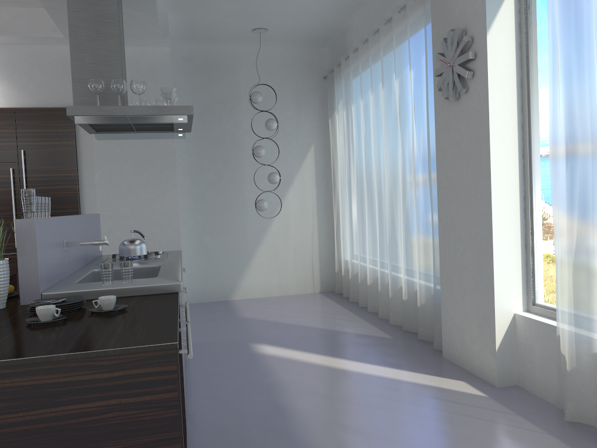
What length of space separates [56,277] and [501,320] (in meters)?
2.86

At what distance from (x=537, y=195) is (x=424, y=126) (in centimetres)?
139

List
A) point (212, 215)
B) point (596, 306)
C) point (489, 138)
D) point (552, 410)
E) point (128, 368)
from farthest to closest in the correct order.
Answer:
point (212, 215) > point (489, 138) > point (552, 410) > point (596, 306) > point (128, 368)

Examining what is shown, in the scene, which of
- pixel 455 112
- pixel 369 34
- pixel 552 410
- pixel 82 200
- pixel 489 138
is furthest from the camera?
pixel 82 200

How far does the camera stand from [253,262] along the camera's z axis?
23.8 feet

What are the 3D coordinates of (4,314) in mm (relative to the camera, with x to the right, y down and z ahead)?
(-1403, 430, 2466)

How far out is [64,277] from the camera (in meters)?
3.27

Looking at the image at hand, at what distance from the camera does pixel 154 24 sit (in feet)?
17.3

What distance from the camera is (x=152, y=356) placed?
1791 millimetres

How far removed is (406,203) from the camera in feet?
16.2

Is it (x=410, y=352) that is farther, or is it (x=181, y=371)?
(x=410, y=352)

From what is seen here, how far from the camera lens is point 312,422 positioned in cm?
311

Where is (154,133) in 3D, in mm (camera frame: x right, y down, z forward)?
(-1343, -842, 4833)

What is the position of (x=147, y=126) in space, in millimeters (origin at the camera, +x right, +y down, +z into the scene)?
(-1317, -850, 4501)

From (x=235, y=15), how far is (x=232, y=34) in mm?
658

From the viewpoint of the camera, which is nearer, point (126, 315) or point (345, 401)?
point (126, 315)

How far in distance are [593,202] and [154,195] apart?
15.4ft

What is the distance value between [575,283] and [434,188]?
1673 mm

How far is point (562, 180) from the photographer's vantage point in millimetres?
2908

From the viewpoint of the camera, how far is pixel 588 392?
112 inches

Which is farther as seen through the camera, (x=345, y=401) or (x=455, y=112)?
(x=455, y=112)

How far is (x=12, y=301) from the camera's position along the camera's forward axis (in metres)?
2.80

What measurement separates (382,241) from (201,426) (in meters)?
3.05
